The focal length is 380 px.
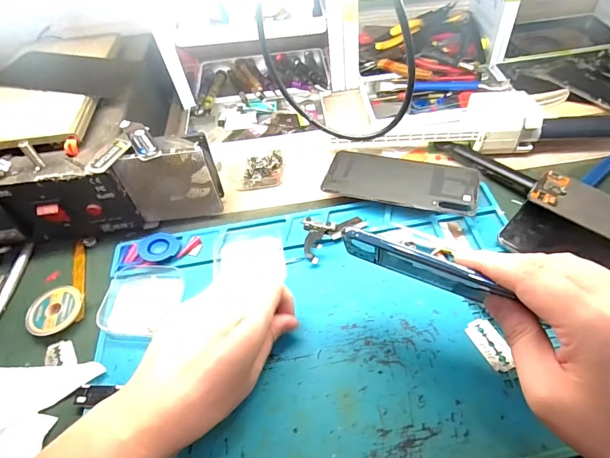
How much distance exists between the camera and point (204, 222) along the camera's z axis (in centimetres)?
40.2

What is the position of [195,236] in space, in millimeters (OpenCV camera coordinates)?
(-106, 8, 384)

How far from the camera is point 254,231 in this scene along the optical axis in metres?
0.382

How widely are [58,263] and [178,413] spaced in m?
0.250

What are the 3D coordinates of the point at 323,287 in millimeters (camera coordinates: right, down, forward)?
(17, 52, 341)

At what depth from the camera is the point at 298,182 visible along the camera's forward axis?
0.429 metres

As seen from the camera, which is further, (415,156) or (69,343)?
(415,156)

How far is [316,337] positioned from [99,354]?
0.177 m

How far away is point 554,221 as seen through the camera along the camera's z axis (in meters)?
0.334

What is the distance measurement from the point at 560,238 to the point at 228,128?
1.274 feet

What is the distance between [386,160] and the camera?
414mm

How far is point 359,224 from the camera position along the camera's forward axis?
1.241 ft

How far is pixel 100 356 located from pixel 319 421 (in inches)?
7.31

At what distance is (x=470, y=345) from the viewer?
0.954 ft

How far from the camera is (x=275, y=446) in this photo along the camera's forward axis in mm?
266

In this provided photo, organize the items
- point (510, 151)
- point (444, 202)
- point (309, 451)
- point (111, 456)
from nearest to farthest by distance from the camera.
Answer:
point (111, 456)
point (309, 451)
point (444, 202)
point (510, 151)

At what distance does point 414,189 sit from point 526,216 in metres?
0.105

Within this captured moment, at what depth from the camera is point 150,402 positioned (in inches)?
8.97

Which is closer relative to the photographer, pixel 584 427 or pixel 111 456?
pixel 584 427

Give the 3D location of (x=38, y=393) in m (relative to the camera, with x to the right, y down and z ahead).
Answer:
(-0.206, 0.128, 0.311)

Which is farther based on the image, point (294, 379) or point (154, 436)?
point (294, 379)

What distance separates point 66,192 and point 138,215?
63mm

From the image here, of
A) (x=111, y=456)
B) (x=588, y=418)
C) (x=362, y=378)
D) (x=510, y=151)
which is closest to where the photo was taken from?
(x=588, y=418)
